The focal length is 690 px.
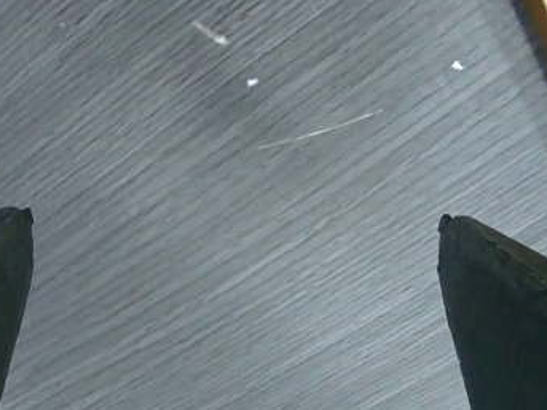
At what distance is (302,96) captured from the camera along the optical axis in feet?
0.62

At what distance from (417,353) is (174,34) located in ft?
0.42

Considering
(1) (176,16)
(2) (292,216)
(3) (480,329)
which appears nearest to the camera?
(3) (480,329)

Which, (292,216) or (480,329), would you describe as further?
(292,216)

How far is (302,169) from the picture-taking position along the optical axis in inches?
7.86

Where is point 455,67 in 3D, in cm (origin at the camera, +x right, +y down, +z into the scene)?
(4.9, -3.7, 18.5)

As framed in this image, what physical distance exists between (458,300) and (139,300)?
0.12 m

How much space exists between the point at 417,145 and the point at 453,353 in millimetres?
74

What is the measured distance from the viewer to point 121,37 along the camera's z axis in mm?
182

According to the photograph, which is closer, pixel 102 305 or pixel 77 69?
pixel 77 69

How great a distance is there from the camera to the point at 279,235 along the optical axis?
0.688ft

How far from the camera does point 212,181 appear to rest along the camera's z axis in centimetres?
20.1

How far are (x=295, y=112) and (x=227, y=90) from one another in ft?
0.07

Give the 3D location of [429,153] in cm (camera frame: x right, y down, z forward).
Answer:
(4.4, -1.5, 19.7)

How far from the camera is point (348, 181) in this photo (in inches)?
7.91

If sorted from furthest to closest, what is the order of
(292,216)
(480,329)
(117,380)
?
(117,380) → (292,216) → (480,329)

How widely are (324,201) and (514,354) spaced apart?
0.323 feet

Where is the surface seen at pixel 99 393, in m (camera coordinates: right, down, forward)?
(-0.059, 0.064, 0.239)

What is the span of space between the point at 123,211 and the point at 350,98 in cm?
7.5

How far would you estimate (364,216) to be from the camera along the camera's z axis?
206 mm

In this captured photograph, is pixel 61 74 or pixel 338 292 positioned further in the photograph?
pixel 338 292

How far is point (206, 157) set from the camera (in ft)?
0.65

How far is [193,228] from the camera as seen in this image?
20.9cm
